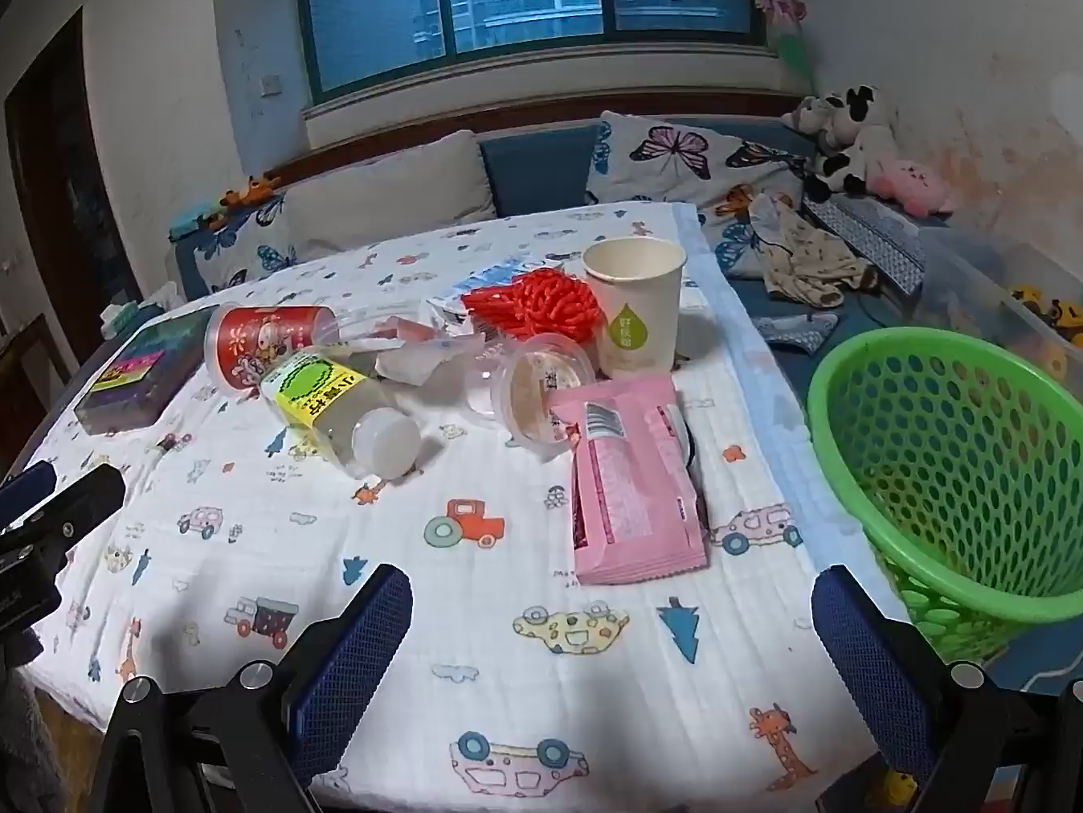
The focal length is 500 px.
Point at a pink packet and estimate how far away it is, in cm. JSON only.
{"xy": [637, 526], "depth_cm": 22.2}
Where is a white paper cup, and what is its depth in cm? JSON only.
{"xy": [628, 286], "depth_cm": 27.7}
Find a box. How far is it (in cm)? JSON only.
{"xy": [971, 272], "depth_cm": 61.8}
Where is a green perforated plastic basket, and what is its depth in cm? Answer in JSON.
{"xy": [990, 493], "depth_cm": 36.9}
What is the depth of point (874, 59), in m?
1.009
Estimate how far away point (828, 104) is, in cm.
113.4
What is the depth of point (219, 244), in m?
1.125
